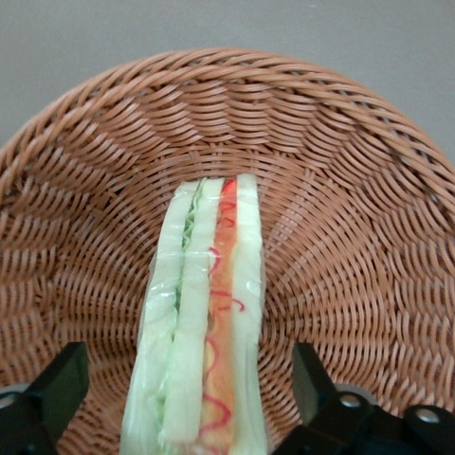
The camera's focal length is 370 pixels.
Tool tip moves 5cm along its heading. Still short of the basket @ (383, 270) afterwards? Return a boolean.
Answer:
True
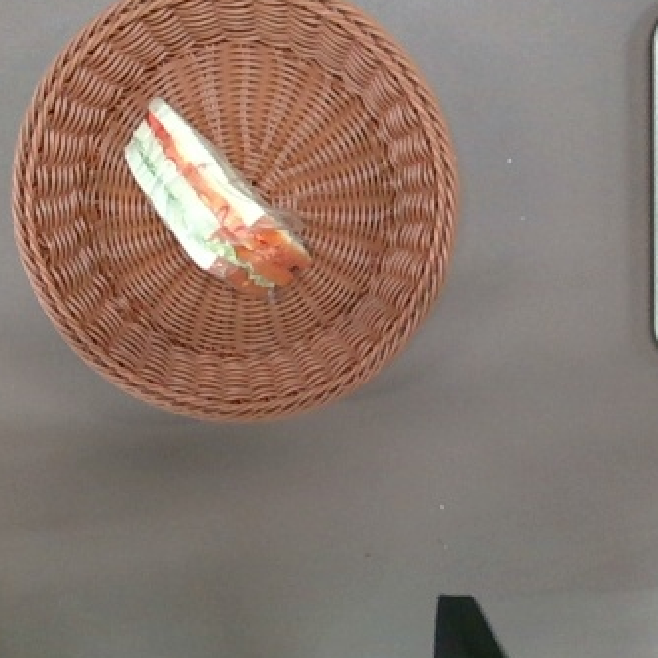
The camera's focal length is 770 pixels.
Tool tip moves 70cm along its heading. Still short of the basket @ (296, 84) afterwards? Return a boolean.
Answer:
False
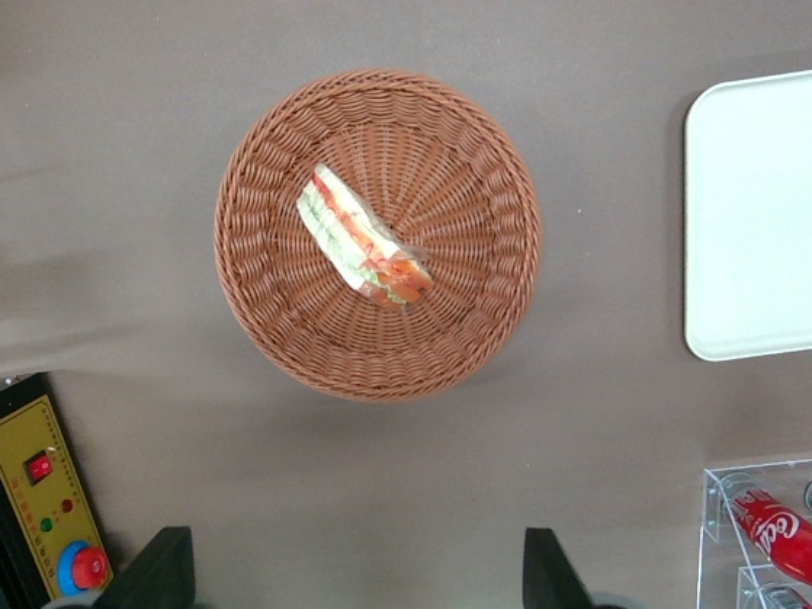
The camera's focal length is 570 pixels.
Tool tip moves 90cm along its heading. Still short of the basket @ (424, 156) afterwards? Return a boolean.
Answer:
False
